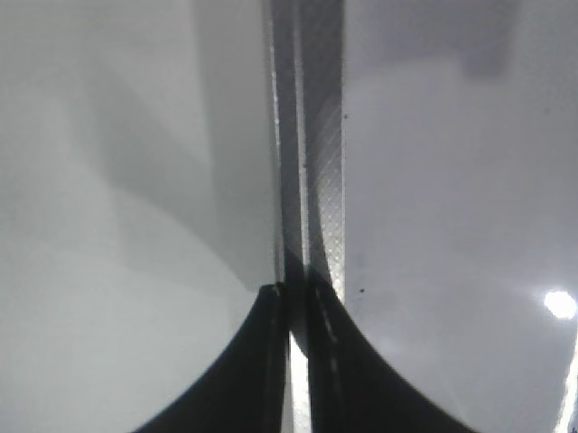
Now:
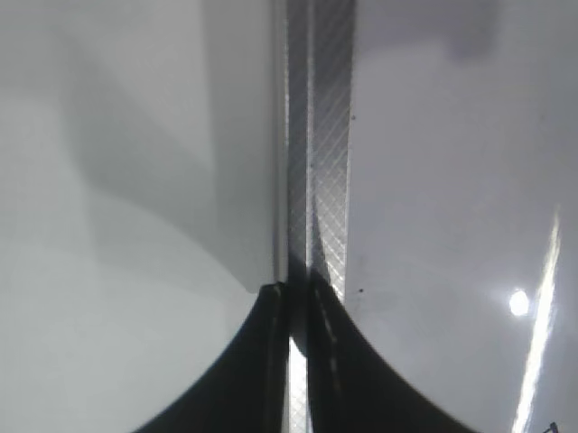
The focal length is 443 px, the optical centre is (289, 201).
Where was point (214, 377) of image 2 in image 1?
on the gripper
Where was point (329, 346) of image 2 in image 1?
on the gripper
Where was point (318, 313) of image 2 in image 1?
on the gripper
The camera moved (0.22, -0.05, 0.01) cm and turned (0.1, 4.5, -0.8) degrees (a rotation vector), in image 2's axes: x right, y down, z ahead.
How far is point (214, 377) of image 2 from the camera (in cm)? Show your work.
Same point in image 1: it moves with the camera, so can't triangulate
Depth ~ 7.5 cm
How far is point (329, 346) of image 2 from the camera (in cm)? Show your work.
Same point in image 1: it moves with the camera, so can't triangulate
Depth ~ 8.6 cm
